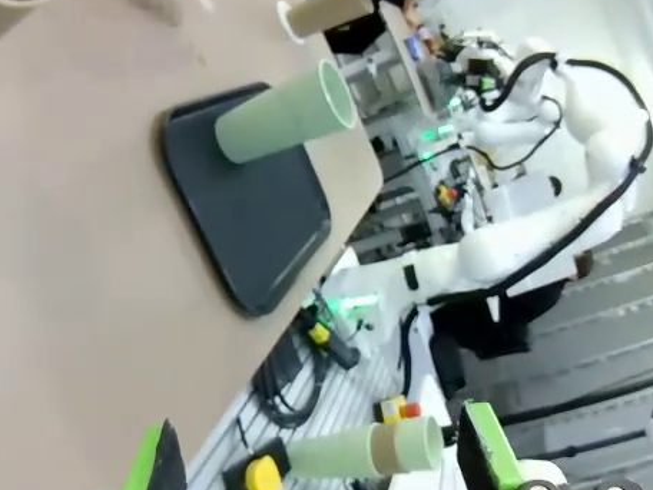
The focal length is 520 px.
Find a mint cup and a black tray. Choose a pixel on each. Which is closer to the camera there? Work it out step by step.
Mint cup: at (310, 108), depth: about 56.6 cm
Black tray: at (258, 212), depth: about 67.7 cm
Compare the depths: 56.6 < 67.7
Closer: mint cup
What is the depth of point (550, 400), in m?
3.619
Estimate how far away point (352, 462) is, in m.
0.748
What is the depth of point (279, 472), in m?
0.774
